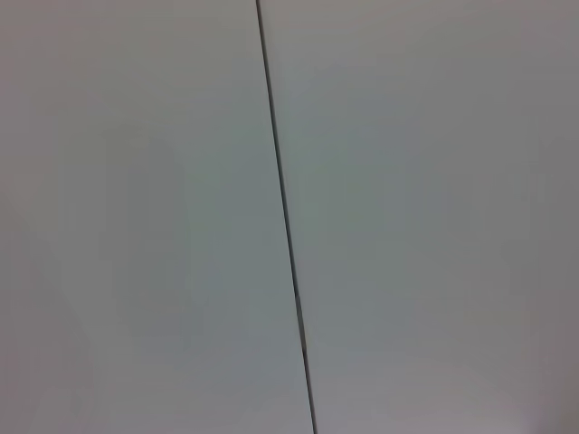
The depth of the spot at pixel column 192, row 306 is 44 cm.
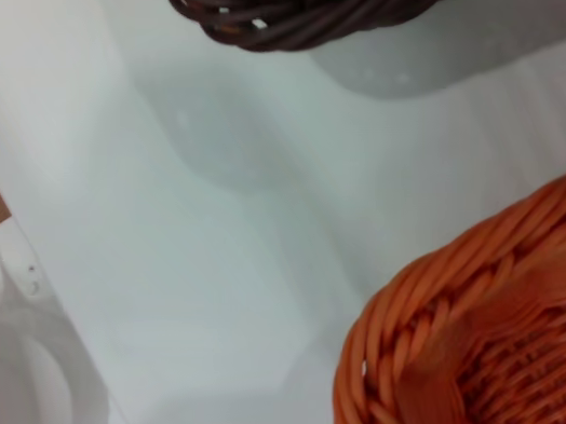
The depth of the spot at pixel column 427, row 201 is 23 cm.
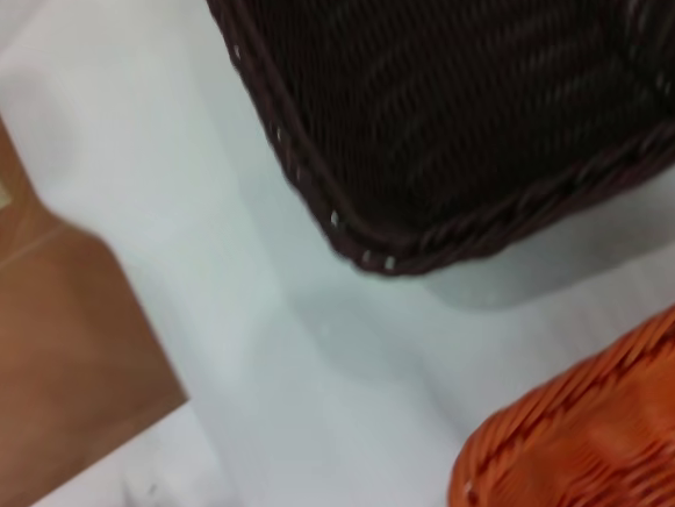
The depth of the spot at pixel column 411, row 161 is 37 cm.
